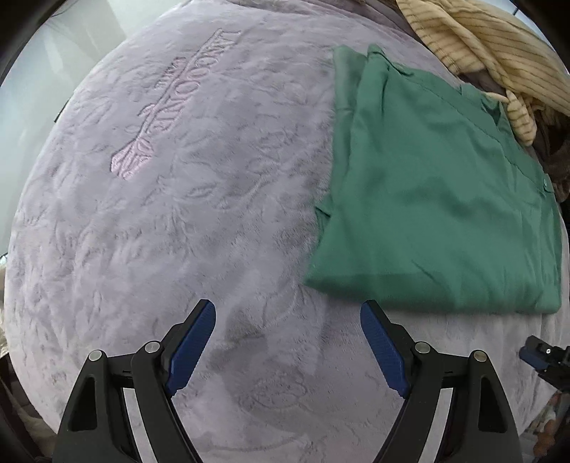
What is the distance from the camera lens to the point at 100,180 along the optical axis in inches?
5.83

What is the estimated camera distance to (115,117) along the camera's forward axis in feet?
0.532

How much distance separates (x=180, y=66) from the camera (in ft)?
0.578

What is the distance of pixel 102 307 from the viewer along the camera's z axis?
0.119 metres

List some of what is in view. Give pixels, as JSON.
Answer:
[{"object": "cream striped garment", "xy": [491, 46]}, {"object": "green garment", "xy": [438, 199]}, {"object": "lilac plush blanket", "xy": [185, 221]}]
